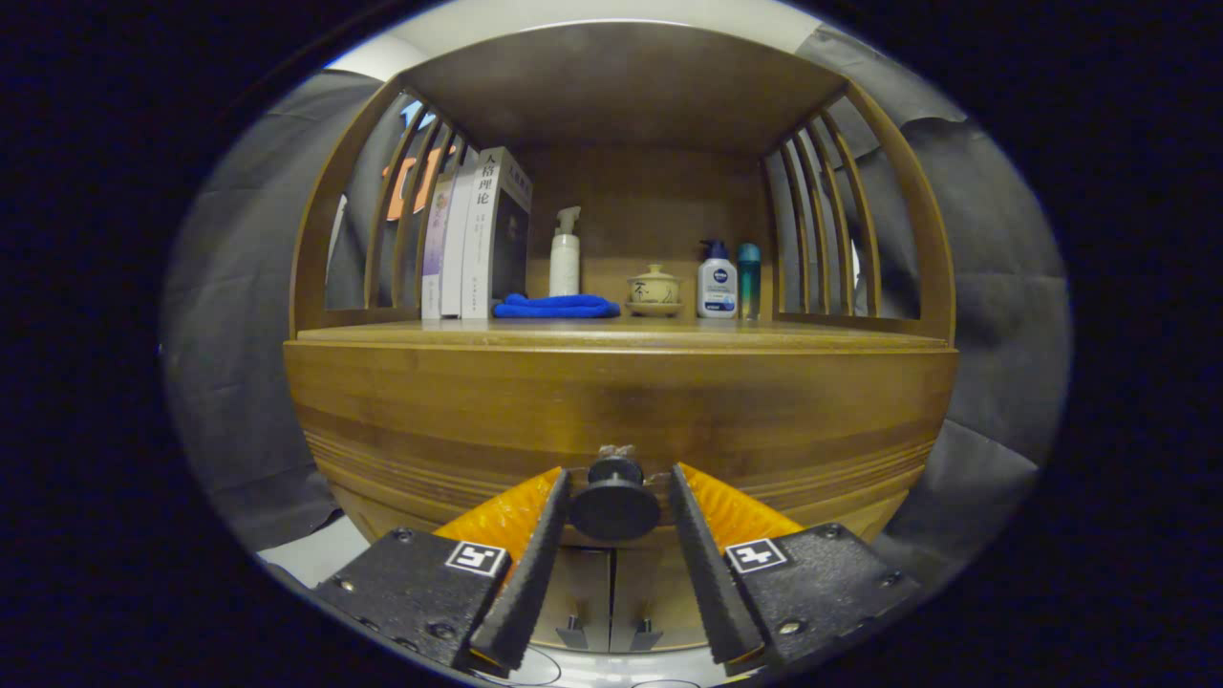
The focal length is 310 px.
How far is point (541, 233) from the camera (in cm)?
46.8
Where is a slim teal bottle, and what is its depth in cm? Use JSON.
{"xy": [749, 279], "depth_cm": 45.9}
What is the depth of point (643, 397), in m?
0.137
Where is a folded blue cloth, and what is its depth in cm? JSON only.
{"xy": [556, 306], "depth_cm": 35.0}
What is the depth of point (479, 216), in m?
0.313
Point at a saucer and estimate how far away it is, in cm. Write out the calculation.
Location: (655, 310)
Edge pixels: (628, 309), (680, 309)
Apparent span = 680 - 628 = 52 px
Real span ≈ 7.3 cm
Depth = focal length * real span / apparent span = 310 * 7.3 / 52 = 43.5 cm
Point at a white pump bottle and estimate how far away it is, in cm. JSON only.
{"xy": [565, 256], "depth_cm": 42.9}
